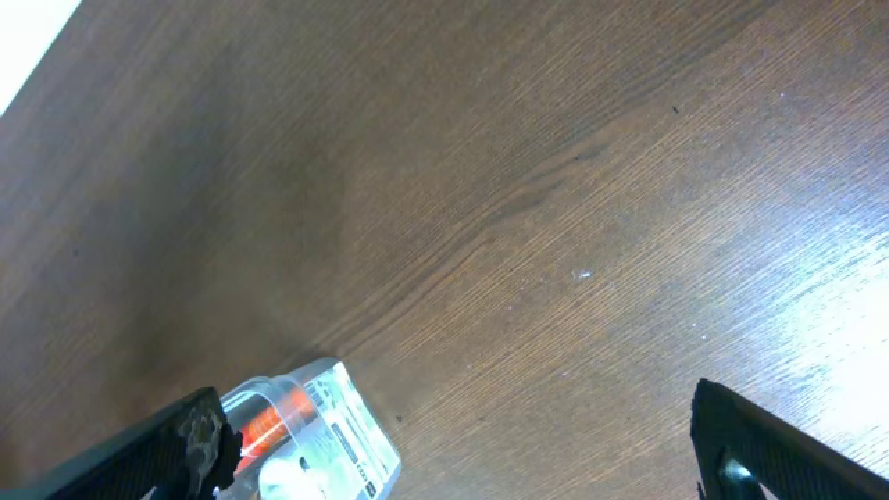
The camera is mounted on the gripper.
Q1. How far ahead of the fingertips, along the approach axis, is the container @ (318,386), in m?
A1. approx. 0.180 m

Q2. If you want to line up with the container @ (318,386), is it a left or a right move?
A2. left

